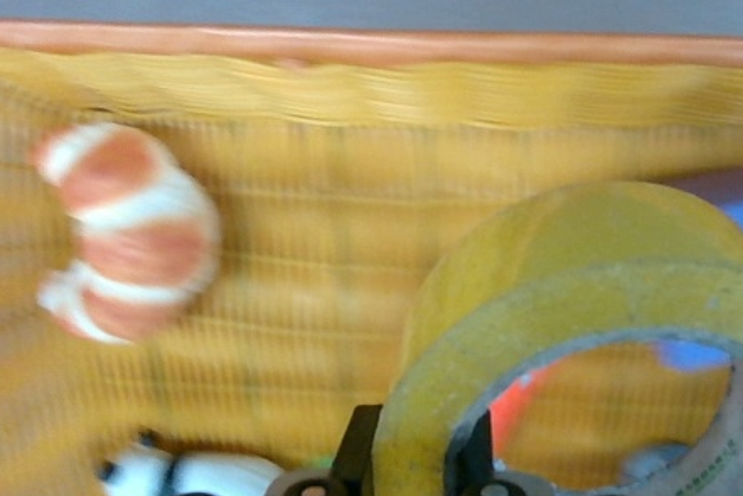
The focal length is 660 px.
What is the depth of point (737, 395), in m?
0.174
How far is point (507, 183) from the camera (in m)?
0.302
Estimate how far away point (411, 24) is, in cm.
29.0
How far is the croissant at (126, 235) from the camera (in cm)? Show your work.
True size ≈ 9.3 cm
Edges: (121, 127), (131, 341)
Size in the image = sqrt((131 - 121)^2 + (341 - 127)^2) = 214 px
Distance = focal length * true size / size in the image = 660 * 9.3 / 214 = 28.7 cm
